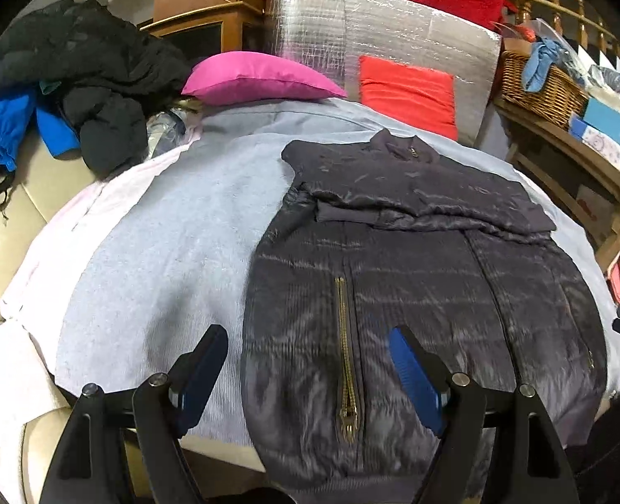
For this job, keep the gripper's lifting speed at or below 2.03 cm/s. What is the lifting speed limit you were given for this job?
2.03 cm/s
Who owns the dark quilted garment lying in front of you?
I can't tell who owns it from this photo.
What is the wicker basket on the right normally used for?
Holding or storing things
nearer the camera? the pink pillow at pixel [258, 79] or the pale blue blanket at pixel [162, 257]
the pale blue blanket
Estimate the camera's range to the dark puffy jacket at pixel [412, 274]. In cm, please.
approx. 23.0 cm
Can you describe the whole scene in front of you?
A dark quilted garment is spread out on a pale grey-blue cover, with my two gripper fingers reaching in from the bottom of the view. Behind it are a bright pink pillow and an orange-red one against a shiny silver surface. Dark and blue clothing is piled on the left, and a wicker basket full of items sits on a wooden surface on the right.
